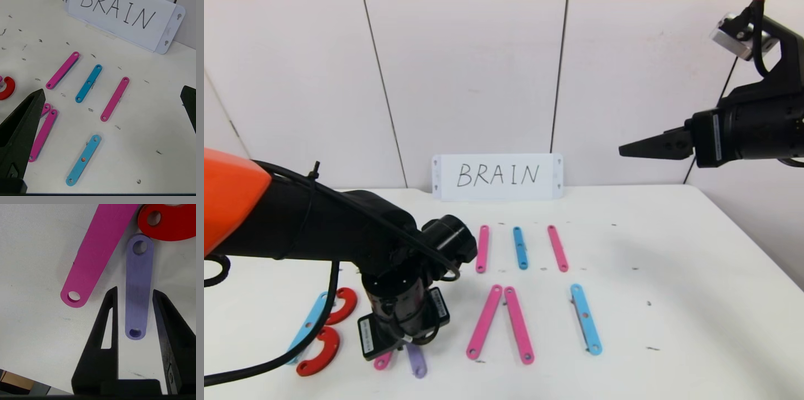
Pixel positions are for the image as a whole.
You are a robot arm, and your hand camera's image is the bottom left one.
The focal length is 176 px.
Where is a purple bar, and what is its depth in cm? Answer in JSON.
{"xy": [137, 285], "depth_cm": 12.7}
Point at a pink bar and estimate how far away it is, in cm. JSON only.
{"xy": [98, 255], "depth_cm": 11.3}
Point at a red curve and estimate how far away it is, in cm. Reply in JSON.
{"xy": [184, 220], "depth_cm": 10.4}
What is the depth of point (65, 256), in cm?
12.7
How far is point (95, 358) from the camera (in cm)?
7.6
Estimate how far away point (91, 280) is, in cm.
12.1
